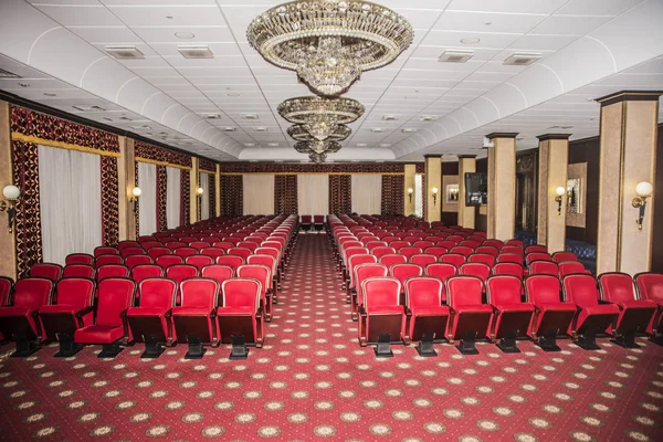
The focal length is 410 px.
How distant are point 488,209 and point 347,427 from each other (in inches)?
435

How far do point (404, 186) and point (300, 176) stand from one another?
6.94 metres

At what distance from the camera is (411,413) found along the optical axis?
412cm

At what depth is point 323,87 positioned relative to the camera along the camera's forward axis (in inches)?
196

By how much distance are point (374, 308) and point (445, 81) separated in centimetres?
572

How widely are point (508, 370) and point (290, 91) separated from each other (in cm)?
767

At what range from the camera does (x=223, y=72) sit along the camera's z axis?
325 inches

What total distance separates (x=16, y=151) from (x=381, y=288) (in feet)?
25.1

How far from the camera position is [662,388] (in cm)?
462

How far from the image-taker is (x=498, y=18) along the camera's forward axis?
5598mm

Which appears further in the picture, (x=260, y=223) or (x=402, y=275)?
(x=260, y=223)

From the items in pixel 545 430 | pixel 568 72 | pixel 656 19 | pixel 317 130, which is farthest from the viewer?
pixel 317 130

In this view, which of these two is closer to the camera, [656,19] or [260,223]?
[656,19]

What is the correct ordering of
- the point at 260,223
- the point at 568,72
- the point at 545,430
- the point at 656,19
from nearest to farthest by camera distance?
the point at 545,430 < the point at 656,19 < the point at 568,72 < the point at 260,223

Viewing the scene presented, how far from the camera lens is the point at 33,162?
860 cm

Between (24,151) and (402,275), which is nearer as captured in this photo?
(402,275)

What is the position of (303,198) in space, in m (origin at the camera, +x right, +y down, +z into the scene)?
(-1.87, -1.51, 27.00)

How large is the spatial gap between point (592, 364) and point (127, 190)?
1258 cm

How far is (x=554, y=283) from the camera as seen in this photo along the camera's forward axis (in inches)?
244

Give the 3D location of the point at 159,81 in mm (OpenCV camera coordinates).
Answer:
(-3817, -3105, 9023)

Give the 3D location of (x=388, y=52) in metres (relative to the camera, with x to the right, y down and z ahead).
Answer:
(0.62, -1.82, 4.39)

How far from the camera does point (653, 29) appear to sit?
537 centimetres

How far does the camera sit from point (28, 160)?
841 cm
